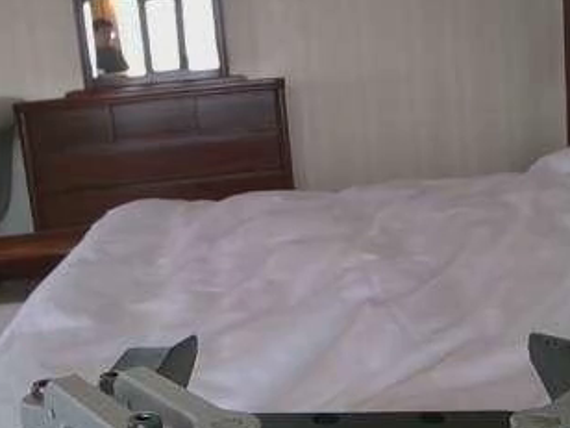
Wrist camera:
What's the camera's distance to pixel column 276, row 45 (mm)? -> It's about 3679 mm away.
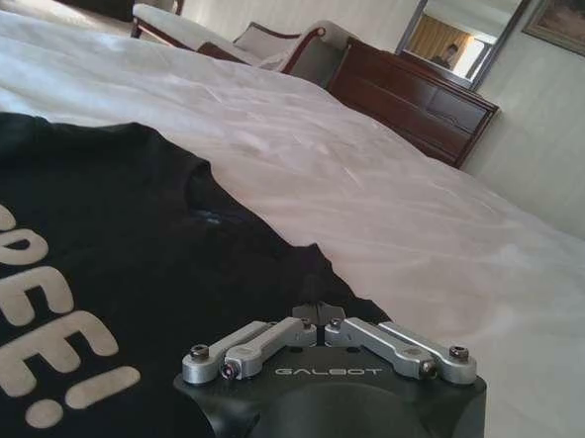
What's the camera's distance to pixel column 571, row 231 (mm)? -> It's about 2787 mm away.
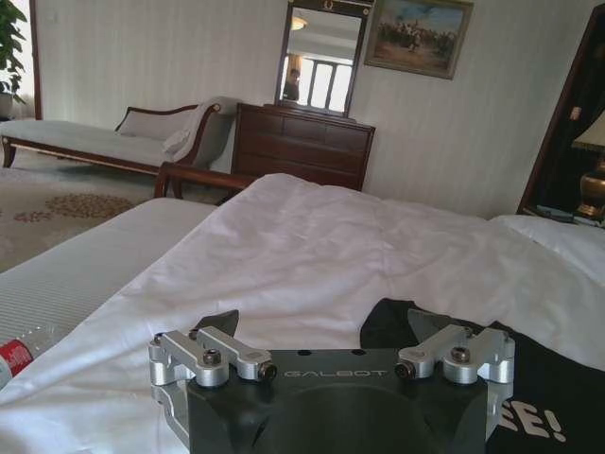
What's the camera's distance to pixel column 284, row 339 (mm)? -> It's about 540 mm away.
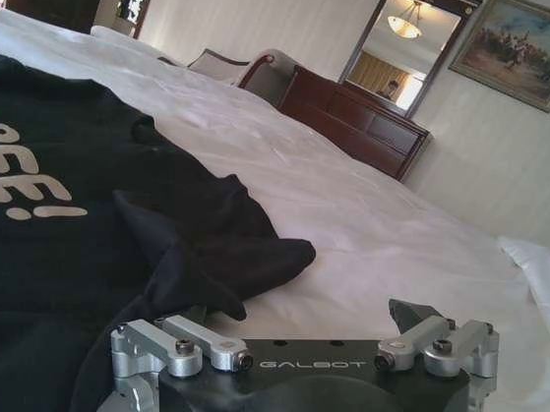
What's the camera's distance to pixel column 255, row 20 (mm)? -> It's about 3698 mm away.
